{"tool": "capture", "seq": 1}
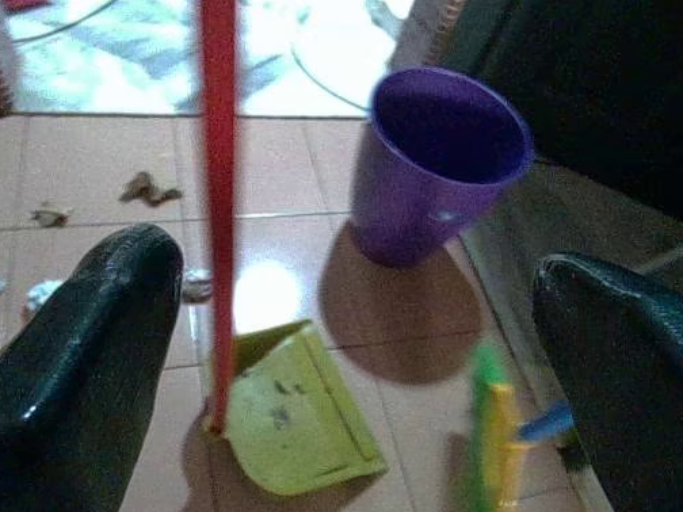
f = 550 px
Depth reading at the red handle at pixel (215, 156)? Roughly 300 mm
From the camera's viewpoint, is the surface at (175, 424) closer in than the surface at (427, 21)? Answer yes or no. Yes
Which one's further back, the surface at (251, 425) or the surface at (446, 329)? The surface at (446, 329)
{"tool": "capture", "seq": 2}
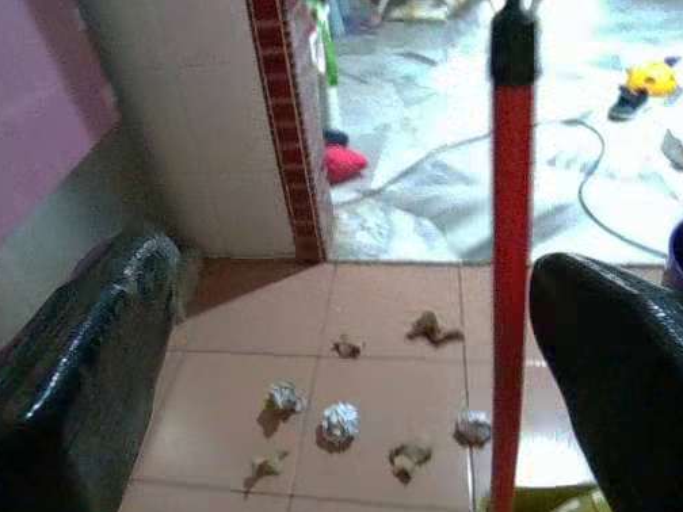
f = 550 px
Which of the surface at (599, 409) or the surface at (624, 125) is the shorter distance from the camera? The surface at (599, 409)
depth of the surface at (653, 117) Roughly 1552 mm
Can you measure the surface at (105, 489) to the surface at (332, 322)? Roughly 1076 mm
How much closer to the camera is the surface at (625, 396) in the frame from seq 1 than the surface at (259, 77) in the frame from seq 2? 944 mm
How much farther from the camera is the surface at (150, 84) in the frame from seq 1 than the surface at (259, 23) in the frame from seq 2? 188 mm
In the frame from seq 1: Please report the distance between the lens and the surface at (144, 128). Roughly 1080 mm
